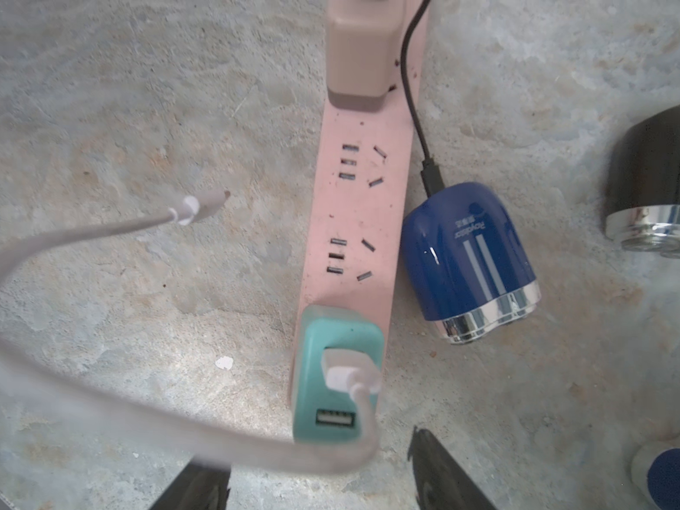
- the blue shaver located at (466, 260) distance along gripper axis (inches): 2.5
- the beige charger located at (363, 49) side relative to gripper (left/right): right
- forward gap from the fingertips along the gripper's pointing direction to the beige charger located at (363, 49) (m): 0.080
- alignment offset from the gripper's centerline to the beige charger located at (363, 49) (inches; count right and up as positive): (0.6, 4.4)
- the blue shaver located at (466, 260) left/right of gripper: right
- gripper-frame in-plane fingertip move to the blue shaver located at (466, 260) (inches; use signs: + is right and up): (2.6, 1.3)
